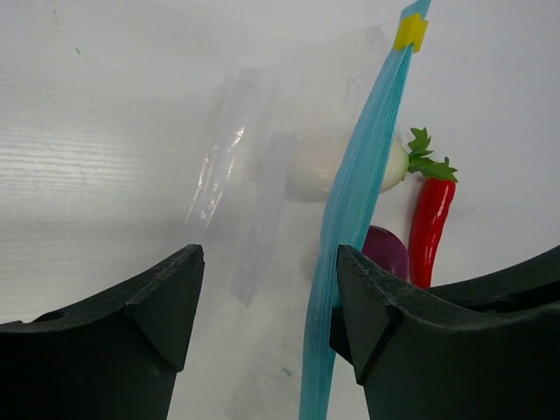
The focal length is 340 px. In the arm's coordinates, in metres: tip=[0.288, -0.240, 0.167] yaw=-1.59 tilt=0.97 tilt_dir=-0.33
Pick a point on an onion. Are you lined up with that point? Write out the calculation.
Onion: pixel (383, 248)
Where the gripper would land if it went straight down: (203, 236)
Error right in the image ≈ 0.148 m
Error up in the image ≈ -0.013 m
Image right, in the arm's axes = (cos(yaw), sin(yaw)) = (cos(-1.59), sin(-1.59)) = (-0.019, -1.000)
Image up, in the arm's axes = (-sin(yaw), cos(yaw)) = (1.000, -0.019)
Move = error right × image right + error up × image up = 0.148 × (-0.019, -1.000) + (-0.013) × (1.000, -0.019) = (-0.016, -0.148) m
New position = tip + move = (0.288, -0.240) + (-0.016, -0.148) = (0.272, -0.388) m
Distance to move = √((-0.016)² + (-0.148)²) = 0.149 m
Lined up (within 0.02 m)? 0.149 ≥ 0.02, so no
